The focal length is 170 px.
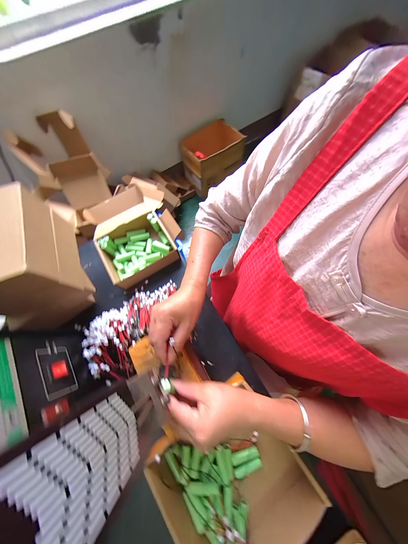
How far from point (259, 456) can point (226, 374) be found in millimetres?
136

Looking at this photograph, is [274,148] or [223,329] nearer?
[274,148]

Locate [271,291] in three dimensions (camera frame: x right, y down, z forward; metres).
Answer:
(0.094, 0.028, 0.240)

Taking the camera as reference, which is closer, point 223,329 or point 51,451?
point 51,451

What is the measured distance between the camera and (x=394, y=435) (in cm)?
20.2

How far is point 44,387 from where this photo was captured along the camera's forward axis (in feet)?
0.724

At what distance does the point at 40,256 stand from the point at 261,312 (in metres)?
0.343

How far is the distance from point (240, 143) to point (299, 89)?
701 mm

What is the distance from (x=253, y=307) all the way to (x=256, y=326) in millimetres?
30

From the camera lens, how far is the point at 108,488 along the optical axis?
103 mm

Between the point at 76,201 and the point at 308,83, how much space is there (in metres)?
1.822

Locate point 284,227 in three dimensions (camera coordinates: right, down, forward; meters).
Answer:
(0.099, -0.055, 0.212)

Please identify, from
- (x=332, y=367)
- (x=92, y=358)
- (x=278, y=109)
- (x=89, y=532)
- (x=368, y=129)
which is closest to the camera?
(x=89, y=532)

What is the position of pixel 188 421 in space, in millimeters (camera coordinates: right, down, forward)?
(-18, 180, 206)

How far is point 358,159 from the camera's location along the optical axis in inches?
6.00

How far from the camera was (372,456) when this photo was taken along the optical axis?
0.214 metres

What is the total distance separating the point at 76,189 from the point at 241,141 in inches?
40.66

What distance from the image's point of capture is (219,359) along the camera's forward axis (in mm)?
389

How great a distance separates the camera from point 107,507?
9.7 cm

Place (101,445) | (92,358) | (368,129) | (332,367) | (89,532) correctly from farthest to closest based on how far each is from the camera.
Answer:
(92,358)
(332,367)
(368,129)
(101,445)
(89,532)

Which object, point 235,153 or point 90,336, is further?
point 235,153

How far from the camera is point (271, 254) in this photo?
227mm

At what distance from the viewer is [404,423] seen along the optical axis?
184 mm
